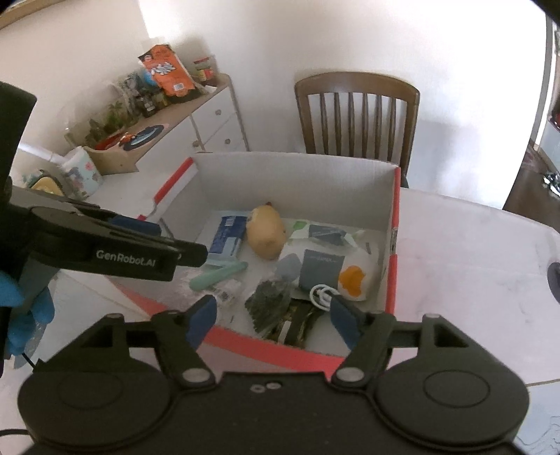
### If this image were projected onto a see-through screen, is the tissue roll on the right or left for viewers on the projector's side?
left

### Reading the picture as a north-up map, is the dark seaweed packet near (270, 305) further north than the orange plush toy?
no

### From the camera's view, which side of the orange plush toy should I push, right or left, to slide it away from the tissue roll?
left

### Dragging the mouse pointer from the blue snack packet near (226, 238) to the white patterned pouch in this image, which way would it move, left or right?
right

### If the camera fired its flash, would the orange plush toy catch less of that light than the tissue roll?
no

